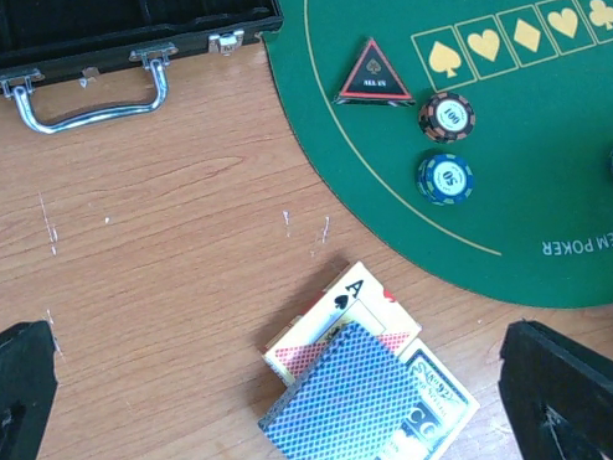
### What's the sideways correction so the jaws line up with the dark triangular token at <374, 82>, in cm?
right 7.7

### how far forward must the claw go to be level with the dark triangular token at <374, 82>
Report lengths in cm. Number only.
31.6

